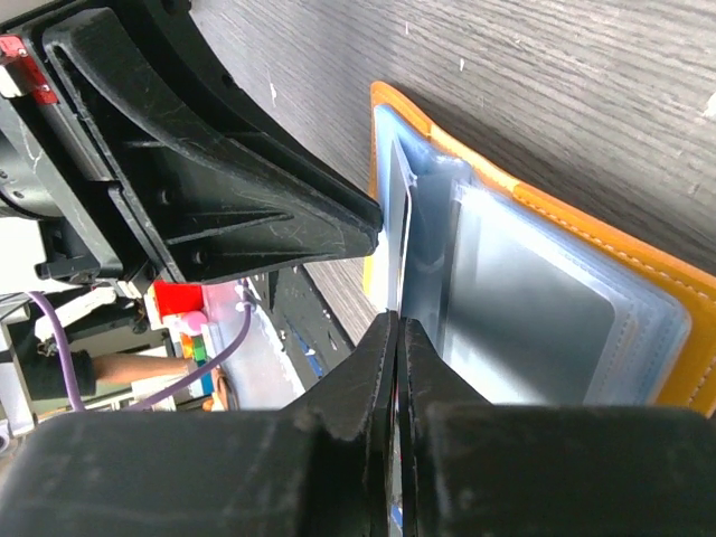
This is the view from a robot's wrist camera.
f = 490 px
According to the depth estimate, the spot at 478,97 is 15 cm from the camera.
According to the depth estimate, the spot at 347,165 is 24 cm from the camera.
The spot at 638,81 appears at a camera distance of 10 cm.
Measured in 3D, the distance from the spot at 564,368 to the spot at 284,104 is 25 cm.
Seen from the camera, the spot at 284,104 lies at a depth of 31 cm.
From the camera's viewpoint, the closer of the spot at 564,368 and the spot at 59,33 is the spot at 564,368.
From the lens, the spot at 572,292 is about 11 cm away.
